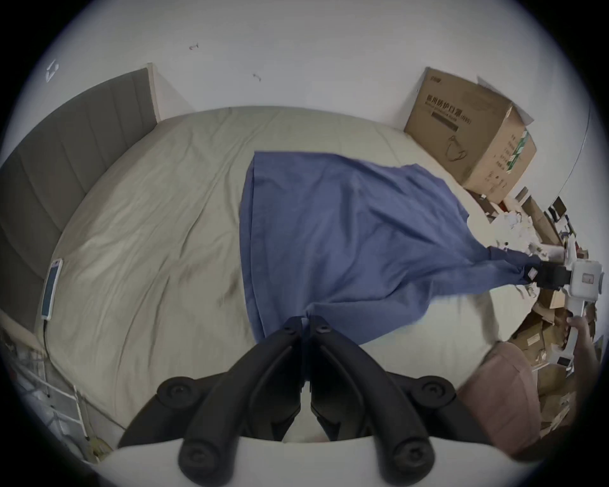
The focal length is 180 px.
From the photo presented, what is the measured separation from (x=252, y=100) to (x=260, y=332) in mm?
1036

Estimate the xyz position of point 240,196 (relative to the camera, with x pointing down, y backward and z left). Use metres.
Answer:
(-0.089, -0.317, 0.120)

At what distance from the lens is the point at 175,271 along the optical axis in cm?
21.9

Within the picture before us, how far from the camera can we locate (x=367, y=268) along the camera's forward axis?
244 millimetres

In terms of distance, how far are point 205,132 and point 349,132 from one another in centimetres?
55.0

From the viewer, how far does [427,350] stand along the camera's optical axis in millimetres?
201

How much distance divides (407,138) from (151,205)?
3.820 ft

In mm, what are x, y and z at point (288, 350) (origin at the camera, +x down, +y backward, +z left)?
(48, -72, 8)

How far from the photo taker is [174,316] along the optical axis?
18.5cm

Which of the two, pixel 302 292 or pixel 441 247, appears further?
pixel 441 247

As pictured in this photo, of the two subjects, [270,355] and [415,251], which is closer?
[270,355]

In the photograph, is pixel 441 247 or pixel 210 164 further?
pixel 210 164

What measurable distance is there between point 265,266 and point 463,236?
18.74 inches

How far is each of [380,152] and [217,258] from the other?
606 mm

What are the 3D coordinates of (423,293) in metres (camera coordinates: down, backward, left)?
(0.074, -0.230, -0.181)

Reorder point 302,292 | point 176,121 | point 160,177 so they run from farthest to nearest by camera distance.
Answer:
point 176,121 > point 160,177 > point 302,292

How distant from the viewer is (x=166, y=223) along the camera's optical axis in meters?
0.261

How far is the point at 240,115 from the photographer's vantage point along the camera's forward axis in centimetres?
62.6

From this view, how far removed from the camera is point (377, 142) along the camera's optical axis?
61.4 cm

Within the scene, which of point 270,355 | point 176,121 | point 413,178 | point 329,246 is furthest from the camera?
point 176,121

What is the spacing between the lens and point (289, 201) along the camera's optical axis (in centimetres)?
30.5

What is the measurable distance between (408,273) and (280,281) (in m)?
0.192

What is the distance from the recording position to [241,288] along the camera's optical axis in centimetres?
22.4
